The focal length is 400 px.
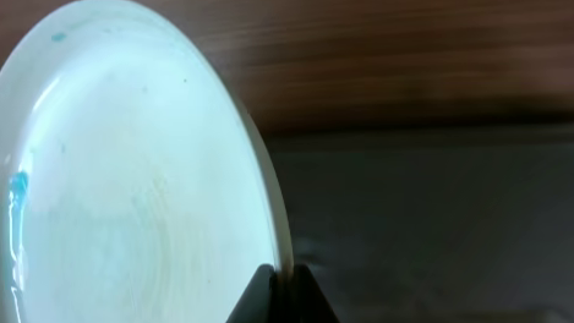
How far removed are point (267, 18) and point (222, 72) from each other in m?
0.048

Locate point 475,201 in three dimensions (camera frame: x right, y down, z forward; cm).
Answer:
(11.5, 2.4, 24.5)

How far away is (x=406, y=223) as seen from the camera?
0.849 feet

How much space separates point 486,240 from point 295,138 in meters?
0.135

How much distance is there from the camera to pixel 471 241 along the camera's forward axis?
25.0 cm

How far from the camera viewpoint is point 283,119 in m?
0.268

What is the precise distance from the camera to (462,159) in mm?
242

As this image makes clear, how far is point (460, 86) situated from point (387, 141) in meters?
0.054

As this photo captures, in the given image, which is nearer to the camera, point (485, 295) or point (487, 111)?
point (487, 111)

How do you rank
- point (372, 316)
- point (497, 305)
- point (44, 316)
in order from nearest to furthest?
point (44, 316)
point (497, 305)
point (372, 316)

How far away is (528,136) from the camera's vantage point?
229mm

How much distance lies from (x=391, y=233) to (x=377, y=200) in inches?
0.93

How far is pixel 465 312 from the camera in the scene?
0.260 meters

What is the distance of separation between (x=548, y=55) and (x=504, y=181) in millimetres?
76

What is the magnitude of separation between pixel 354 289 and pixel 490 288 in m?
0.085

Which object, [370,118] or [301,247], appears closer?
[370,118]

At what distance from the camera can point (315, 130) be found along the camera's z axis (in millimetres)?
264

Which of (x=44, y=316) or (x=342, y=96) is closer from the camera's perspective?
(x=44, y=316)

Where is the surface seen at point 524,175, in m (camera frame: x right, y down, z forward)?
(0.140, 0.008, 0.234)

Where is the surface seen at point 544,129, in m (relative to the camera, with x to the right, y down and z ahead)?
(0.147, -0.019, 0.226)

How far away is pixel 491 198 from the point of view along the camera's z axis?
242 mm

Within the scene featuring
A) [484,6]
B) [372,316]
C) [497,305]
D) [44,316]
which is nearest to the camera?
[44,316]

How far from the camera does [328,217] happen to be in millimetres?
271
